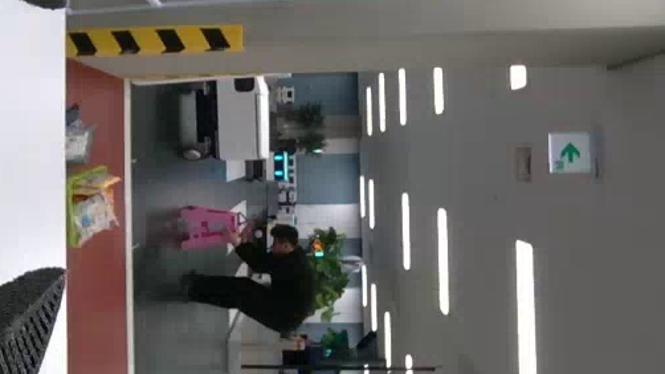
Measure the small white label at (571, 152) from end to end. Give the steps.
Real size ≈ 23.7 cm
Edges: (549, 152), (592, 152)
Apparent size = 592 − 549 = 43 px
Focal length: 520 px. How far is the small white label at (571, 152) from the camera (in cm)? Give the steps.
Depth = focal length × real size / apparent size = 520 × 23.7 / 43 = 286.6 cm
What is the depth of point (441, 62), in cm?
264.4
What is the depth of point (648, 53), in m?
2.42
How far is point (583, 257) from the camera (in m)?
3.10
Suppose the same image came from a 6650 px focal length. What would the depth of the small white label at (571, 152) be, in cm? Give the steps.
Depth = focal length × real size / apparent size = 6650 × 23.7 / 43 = 3665.2 cm
